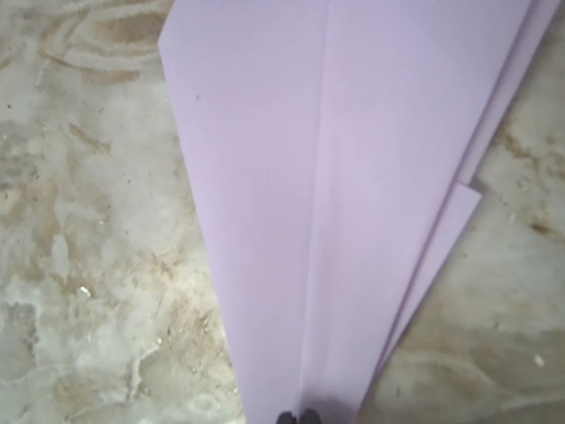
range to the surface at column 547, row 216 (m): 0.085
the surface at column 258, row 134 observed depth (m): 0.108
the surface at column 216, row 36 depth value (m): 0.115
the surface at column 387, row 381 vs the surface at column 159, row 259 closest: surface at column 387, row 381
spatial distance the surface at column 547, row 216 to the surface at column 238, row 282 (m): 0.078
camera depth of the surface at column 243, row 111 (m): 0.110
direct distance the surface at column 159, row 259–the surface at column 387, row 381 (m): 0.071
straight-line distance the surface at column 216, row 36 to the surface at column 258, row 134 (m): 0.032
